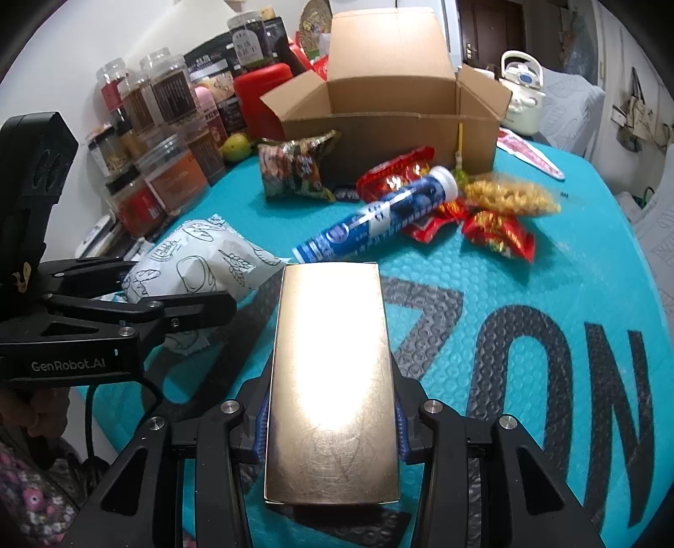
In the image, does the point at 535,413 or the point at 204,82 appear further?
the point at 204,82

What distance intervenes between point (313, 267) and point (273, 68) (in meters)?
0.39

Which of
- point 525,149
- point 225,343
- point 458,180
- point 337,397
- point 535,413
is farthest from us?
point 525,149

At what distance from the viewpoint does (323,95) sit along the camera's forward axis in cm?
35.2

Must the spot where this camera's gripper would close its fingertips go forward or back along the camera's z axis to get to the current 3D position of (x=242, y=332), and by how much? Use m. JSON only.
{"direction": "forward", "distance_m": 0.052}

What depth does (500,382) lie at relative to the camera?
0.13 meters

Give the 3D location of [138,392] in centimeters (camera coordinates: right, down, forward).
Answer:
(-15.6, 8.5, 15.4)

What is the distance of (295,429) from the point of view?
79 mm

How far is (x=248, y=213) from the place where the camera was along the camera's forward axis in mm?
282

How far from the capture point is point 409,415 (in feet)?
0.25

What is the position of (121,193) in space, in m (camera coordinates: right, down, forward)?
(-0.303, -0.136, 0.264)

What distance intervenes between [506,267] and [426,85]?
1.200 feet

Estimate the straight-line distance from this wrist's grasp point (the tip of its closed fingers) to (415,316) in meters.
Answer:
0.07

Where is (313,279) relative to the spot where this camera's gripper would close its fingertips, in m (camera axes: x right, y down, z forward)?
(-0.009, -0.040, -0.013)

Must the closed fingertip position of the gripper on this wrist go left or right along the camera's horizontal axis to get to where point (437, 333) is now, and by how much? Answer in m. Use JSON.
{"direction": "right", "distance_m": 0.067}

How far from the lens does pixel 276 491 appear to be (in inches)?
2.54

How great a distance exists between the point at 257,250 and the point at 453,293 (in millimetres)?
135

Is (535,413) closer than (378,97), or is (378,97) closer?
(535,413)

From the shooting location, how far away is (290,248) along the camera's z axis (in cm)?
22.9

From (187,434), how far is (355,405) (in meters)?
0.06

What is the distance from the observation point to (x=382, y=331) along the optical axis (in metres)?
0.10

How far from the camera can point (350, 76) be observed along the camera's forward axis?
1.132 feet

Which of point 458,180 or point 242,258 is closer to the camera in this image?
point 242,258

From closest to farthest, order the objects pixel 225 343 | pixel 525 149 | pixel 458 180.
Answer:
pixel 225 343, pixel 458 180, pixel 525 149

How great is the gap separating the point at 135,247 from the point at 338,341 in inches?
13.97

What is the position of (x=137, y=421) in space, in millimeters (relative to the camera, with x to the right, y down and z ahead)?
(-149, 103, 138)

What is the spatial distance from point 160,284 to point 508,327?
215 mm
